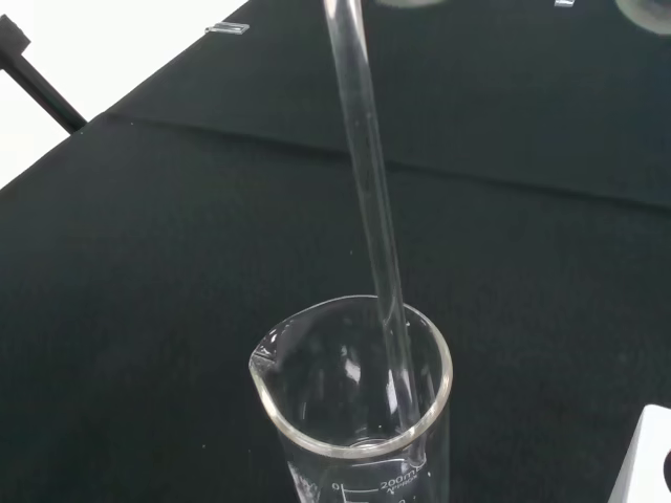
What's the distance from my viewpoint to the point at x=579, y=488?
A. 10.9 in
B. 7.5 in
A. 10.9 in
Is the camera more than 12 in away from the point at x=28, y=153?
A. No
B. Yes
B. Yes
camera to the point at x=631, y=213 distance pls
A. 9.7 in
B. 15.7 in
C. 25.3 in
B. 15.7 in
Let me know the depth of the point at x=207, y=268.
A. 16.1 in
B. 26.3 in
A. 16.1 in
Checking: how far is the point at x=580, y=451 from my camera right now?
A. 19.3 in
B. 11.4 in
B. 11.4 in
